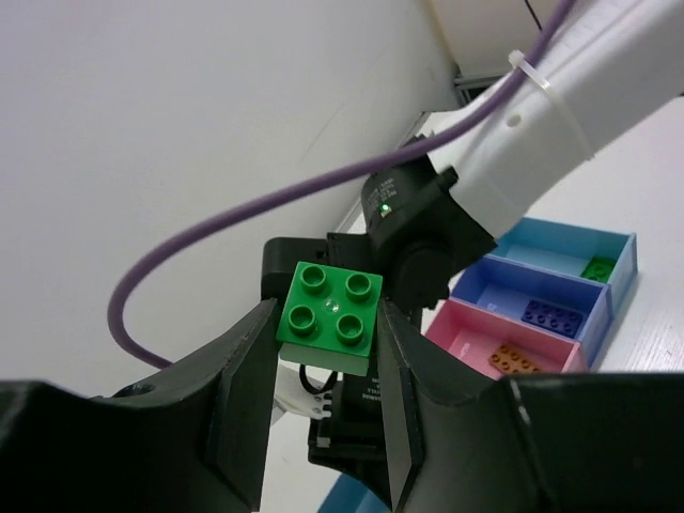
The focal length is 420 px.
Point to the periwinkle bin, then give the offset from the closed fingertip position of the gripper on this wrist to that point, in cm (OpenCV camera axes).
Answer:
(502, 289), offset (22.7, 2.7, 43.7)

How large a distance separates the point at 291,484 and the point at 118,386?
0.327 m

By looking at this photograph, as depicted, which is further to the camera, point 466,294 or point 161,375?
point 466,294

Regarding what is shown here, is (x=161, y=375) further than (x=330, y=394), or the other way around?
(x=330, y=394)

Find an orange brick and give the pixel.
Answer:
(513, 361)

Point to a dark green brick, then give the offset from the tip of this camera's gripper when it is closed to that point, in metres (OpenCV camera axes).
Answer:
(599, 269), offset (0.325, -0.002, 0.373)

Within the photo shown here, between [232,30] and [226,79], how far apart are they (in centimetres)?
8.0

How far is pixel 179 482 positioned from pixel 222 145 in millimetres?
719

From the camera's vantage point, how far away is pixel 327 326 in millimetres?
138

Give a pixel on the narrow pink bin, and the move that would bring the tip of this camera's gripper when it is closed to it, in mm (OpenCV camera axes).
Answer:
(471,337), offset (177, 90, 417)

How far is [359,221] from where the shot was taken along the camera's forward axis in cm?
86.2

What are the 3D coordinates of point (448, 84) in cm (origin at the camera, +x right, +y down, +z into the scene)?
(27.1, -45.6, 110.5)

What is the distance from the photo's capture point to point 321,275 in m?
0.147

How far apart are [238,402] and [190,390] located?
0.069ft

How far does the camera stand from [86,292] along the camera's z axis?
24.27 inches

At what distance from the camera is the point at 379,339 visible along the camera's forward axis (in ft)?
0.391

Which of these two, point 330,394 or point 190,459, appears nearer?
point 190,459

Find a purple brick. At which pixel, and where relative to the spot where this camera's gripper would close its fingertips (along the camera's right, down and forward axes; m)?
(550, 315), offset (0.262, 0.055, 0.370)

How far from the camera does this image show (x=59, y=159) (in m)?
0.565

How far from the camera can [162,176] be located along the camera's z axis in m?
0.662

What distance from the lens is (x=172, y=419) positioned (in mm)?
56

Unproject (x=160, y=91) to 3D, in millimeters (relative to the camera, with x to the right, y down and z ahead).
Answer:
(-284, -253, 636)
